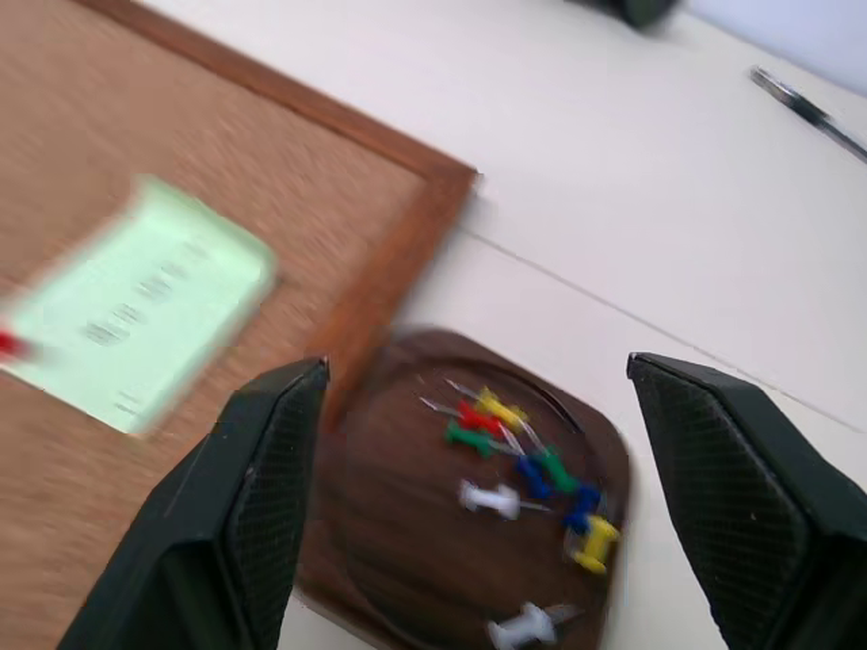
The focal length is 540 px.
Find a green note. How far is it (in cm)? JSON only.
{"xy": [142, 304], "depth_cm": 15.5}
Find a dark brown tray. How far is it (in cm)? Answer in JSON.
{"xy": [398, 561], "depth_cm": 13.6}
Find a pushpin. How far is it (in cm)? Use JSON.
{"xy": [537, 623], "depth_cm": 13.5}
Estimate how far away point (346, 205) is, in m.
0.201
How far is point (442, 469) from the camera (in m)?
0.153
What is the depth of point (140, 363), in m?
0.144
